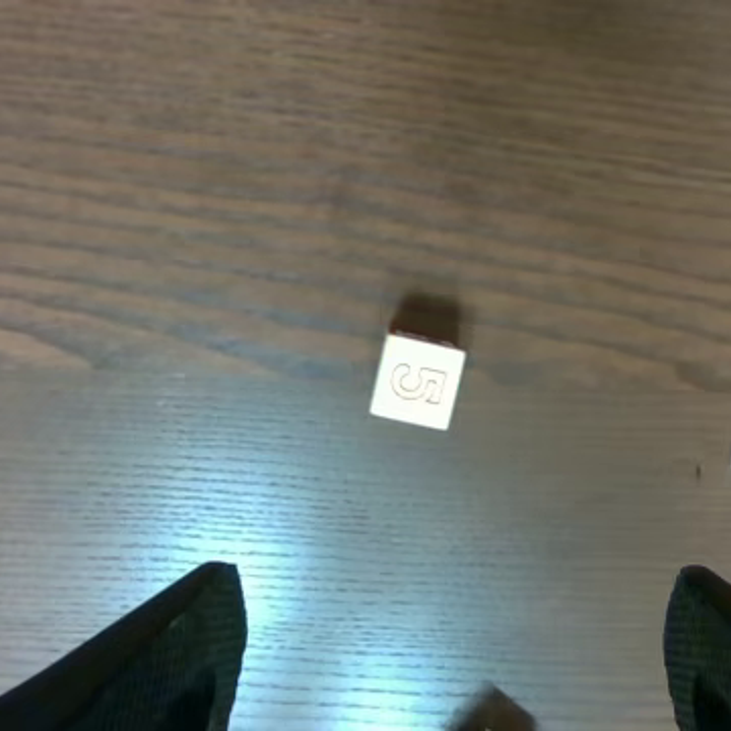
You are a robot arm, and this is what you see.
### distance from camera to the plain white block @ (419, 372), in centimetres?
Maybe 24.1 cm.

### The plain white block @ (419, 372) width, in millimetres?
Somewhere near 30 mm.

